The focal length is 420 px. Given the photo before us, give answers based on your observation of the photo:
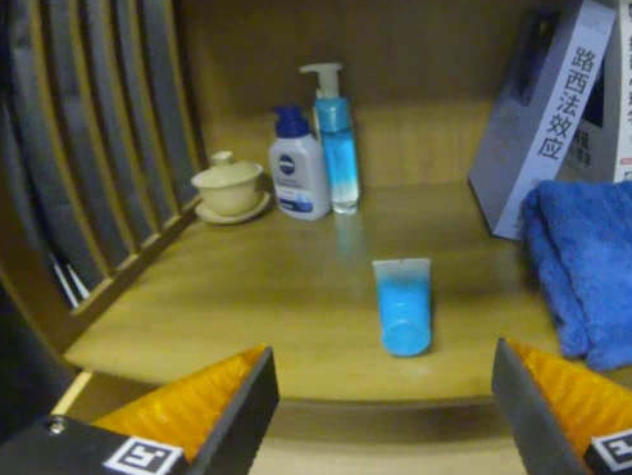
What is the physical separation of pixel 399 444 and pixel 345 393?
11.0 cm

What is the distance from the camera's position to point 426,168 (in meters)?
0.493

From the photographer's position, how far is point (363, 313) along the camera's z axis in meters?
0.301

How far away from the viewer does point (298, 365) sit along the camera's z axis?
0.863 feet

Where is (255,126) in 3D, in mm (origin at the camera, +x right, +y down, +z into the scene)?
(-78, -155, 503)

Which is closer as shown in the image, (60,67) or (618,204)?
(618,204)

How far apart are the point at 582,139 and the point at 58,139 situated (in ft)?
1.570

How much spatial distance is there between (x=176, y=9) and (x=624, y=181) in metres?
0.533

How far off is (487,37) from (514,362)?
427mm

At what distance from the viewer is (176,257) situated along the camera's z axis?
1.375 feet

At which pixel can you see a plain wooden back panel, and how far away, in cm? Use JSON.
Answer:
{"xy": [390, 25], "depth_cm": 40.7}

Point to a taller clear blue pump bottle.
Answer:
[337, 146]

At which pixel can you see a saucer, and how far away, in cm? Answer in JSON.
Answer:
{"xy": [249, 215], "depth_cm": 46.5}

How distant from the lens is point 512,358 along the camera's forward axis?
0.126 meters

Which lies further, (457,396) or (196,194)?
(196,194)

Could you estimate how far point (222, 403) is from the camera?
0.114 m

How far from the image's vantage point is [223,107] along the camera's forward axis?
0.496 metres

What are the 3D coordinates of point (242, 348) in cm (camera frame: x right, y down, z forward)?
(-5.3, 9.0, 28.5)

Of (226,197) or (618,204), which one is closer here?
(618,204)

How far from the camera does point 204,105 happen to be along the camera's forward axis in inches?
19.68

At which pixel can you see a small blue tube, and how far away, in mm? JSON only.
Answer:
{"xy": [404, 304], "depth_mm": 258}
